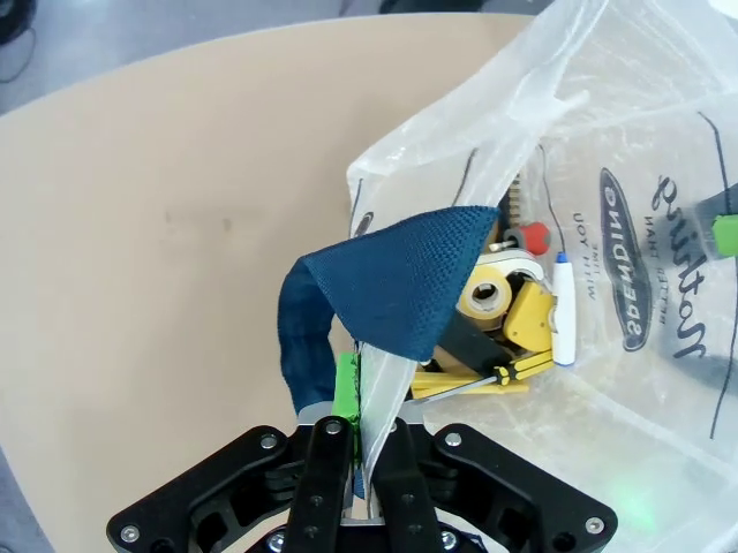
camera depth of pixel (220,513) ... 8.9 centimeters
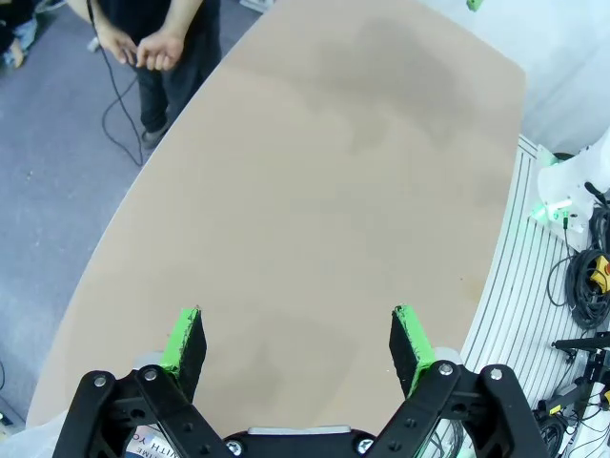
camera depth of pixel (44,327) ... 111.9 centimeters
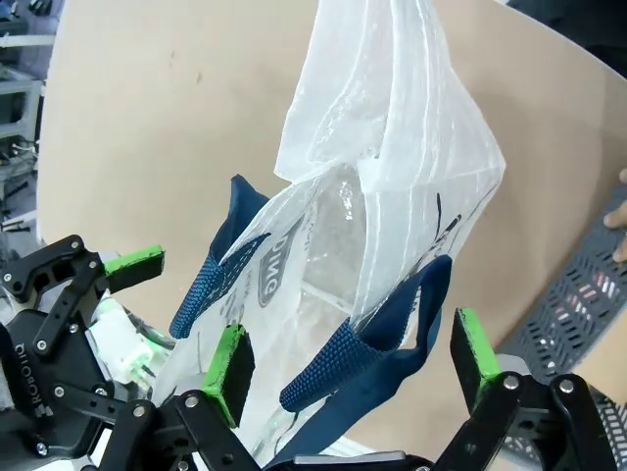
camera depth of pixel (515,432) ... 9.0 centimeters
